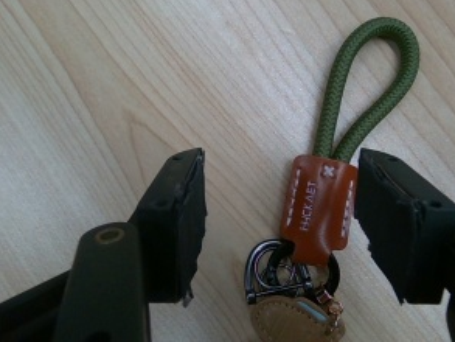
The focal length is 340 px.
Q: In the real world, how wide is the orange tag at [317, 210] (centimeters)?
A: 2.5
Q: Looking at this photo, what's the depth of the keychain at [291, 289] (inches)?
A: 5.0
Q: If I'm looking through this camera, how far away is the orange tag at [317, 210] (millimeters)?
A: 123
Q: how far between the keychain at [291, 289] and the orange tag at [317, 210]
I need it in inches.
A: 1.3
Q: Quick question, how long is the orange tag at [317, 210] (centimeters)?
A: 3.9
